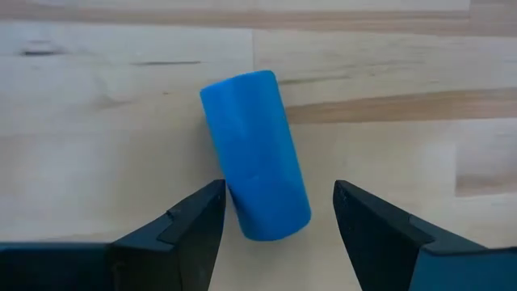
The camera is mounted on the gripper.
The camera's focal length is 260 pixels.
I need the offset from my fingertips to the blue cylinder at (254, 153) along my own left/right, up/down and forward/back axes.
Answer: left 1.2 cm; up 2.0 cm; back 0.5 cm
